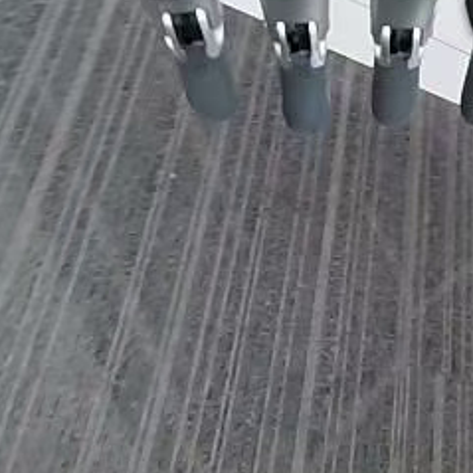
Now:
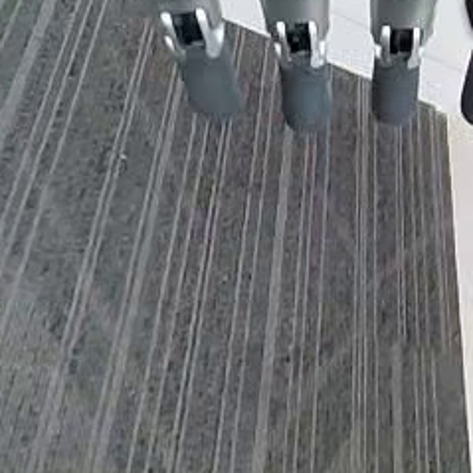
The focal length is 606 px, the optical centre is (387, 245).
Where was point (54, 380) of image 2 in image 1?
[96, 406]
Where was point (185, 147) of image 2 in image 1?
[234, 164]
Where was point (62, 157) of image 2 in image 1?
[112, 175]
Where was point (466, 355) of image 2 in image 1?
out of view
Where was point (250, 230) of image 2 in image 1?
[295, 252]
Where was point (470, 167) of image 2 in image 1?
out of view
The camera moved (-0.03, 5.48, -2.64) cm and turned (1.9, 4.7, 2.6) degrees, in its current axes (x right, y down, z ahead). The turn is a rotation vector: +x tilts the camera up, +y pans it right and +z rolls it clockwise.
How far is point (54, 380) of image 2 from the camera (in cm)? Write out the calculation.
Match in image 1: (96, 406)
Lens distortion: small
With the camera's turn undone = (96, 406) rotated by (-1.9, -4.7, -2.6) degrees = (37, 450)
Disparity in y = 450 - 380 = 70 px
Pixels from centre = 450 - 245 = 205 px
Depth = (focal length * move down - pixels from centre * move ahead) / disparity = (606 * 5.48 - 205 * (-2.64)) / 70 = (3320.88 - (-541.2)) / 70 = 3862.08 / 70 = 55.2 cm
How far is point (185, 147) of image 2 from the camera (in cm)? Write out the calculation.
Match in image 1: (234, 164)
Lens distortion: small
With the camera's turn undone = (234, 164) rotated by (-1.9, -4.7, -2.6) degrees = (177, 191)
Disparity in y = 191 - 147 = 44 px
Pixels from centre = 191 - 245 = -54 px
Depth = (focal length * move down - pixels from centre * move ahead) / disparity = (606 * 5.48 - (-54) * (-2.64)) / 44 = (3320.88 - 142.56) / 44 = 3178.32 / 44 = 72.2 cm
